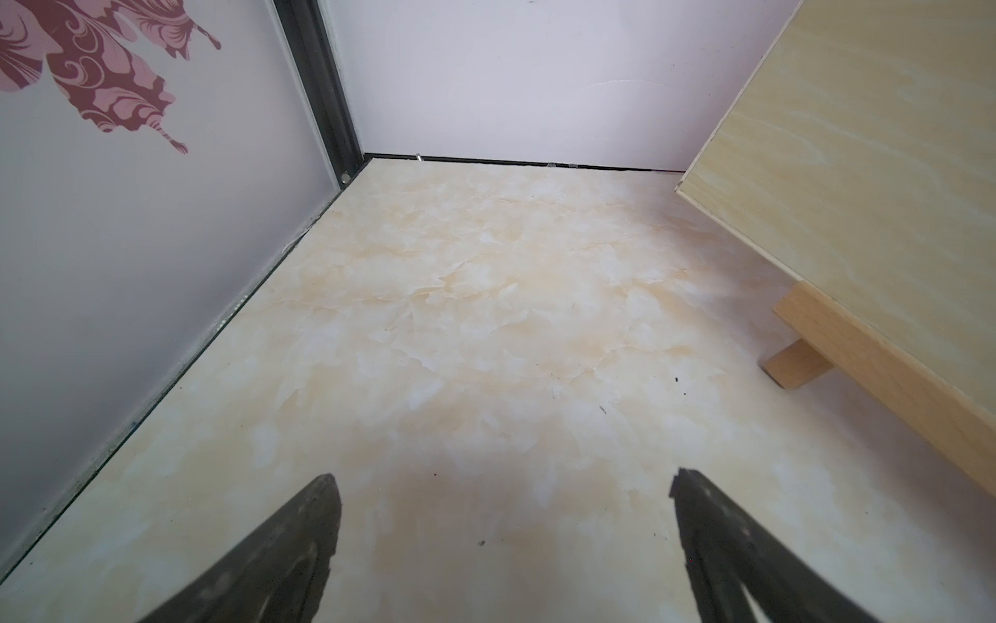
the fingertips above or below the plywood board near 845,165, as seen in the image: below
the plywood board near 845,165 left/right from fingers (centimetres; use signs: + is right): +17.5
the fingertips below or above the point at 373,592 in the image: above
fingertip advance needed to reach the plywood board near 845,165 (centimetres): 12.4
